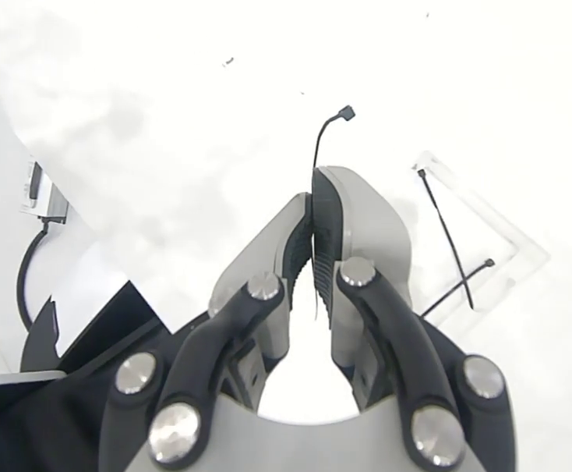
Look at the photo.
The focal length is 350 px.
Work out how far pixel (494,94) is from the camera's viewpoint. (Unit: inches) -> Roughly 8.7in
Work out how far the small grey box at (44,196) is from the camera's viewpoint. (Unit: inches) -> Roughly 48.0in
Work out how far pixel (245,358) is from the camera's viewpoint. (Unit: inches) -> Roughly 3.2in
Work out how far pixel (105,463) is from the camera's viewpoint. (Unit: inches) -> Roughly 2.8in
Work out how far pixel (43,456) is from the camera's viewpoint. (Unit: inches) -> Roughly 25.0in
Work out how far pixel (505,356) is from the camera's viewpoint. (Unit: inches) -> Roughly 9.3in
